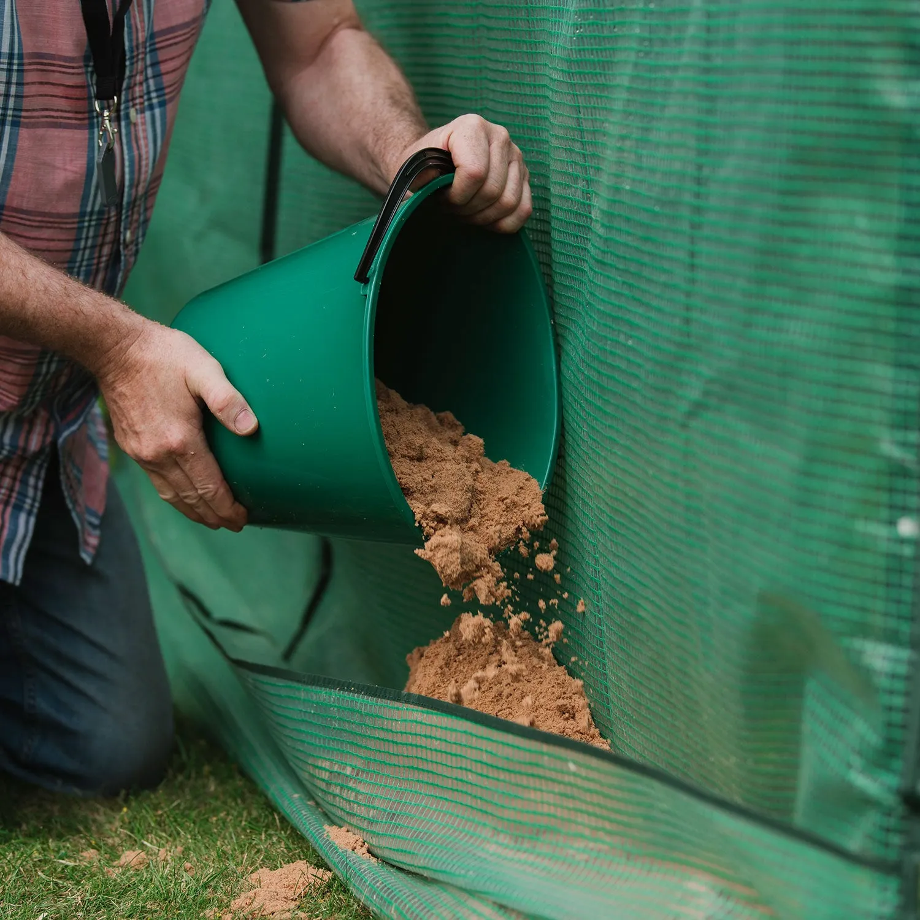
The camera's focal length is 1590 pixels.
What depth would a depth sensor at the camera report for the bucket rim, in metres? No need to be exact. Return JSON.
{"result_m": 1.3}
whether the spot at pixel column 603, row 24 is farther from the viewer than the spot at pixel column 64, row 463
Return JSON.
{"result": false}
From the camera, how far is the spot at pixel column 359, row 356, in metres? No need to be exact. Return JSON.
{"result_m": 1.3}
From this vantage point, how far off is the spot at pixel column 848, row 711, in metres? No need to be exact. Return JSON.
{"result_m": 1.1}
